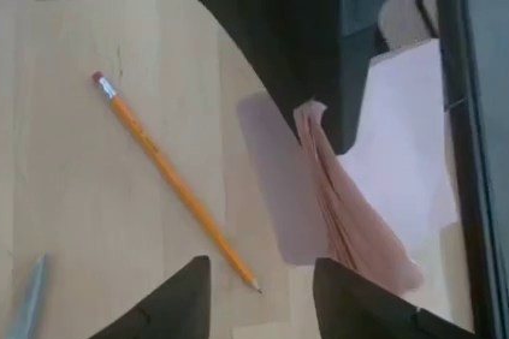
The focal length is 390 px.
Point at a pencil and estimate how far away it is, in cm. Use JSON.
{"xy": [120, 108], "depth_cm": 26.4}
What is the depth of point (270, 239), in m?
0.30
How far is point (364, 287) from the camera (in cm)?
8.3
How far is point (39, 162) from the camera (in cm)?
24.5
